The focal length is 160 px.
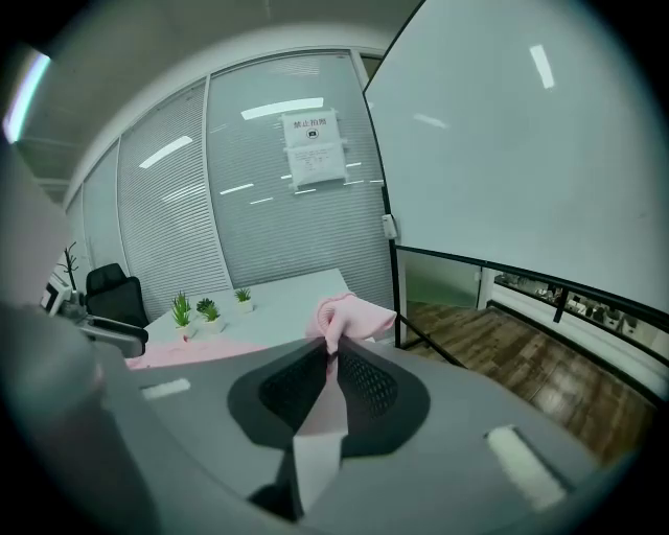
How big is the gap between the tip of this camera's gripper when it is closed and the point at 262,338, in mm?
348

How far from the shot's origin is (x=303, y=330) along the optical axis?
0.376m

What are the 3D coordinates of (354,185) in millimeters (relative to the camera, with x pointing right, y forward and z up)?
(121, 885, 457)

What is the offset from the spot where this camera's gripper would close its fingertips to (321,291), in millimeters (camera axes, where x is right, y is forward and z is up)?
(-44, 505, -60)

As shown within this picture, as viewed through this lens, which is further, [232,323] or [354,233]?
[354,233]

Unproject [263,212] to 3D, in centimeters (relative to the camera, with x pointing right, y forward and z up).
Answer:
(-41.1, 85.7, 28.9)

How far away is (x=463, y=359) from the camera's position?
2.683 ft

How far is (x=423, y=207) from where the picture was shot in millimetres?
536

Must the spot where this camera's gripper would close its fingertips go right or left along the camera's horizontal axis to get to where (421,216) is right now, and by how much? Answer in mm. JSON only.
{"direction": "right", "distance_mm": 348}

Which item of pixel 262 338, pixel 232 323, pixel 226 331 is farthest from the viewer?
pixel 232 323

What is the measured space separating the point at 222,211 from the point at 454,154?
113.8 cm

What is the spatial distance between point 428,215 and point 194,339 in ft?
2.983

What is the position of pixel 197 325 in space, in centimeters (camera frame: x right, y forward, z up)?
(-51.9, 46.3, -24.0)

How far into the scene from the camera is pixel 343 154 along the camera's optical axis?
2.704 feet

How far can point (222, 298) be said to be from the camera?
28.63 inches

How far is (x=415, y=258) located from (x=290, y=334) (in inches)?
41.45

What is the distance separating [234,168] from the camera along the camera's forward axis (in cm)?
77.8

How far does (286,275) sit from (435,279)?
1.194m

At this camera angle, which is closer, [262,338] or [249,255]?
[262,338]

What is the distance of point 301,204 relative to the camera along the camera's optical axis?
0.873 metres

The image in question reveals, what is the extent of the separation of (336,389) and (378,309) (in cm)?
18.6

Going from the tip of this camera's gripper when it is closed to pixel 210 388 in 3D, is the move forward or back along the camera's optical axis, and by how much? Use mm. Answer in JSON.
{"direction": "back", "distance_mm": 67}

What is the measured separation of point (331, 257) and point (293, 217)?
32.8 centimetres

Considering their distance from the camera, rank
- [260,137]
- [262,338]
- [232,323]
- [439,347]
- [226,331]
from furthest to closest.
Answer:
[260,137], [439,347], [232,323], [226,331], [262,338]

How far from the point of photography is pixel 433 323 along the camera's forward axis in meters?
1.279

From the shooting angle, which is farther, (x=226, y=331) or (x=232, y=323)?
(x=232, y=323)

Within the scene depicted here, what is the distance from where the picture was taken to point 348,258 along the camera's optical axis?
3.184 feet
